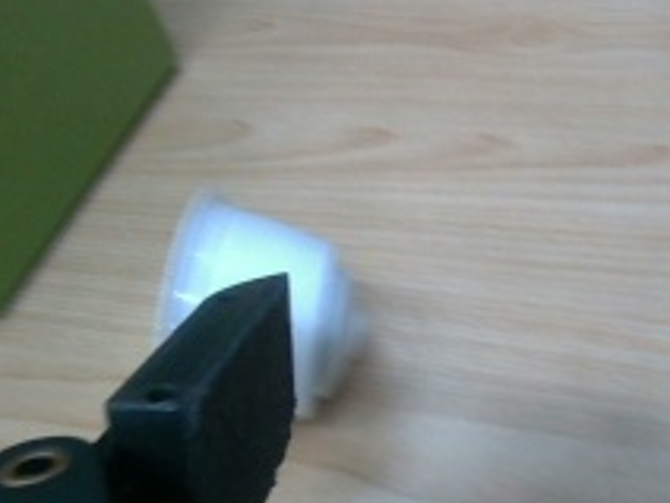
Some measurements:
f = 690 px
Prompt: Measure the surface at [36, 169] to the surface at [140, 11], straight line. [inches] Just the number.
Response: 2.8

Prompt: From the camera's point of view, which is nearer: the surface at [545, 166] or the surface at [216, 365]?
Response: surface at [216, 365]

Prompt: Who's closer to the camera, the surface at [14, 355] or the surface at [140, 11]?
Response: surface at [14, 355]

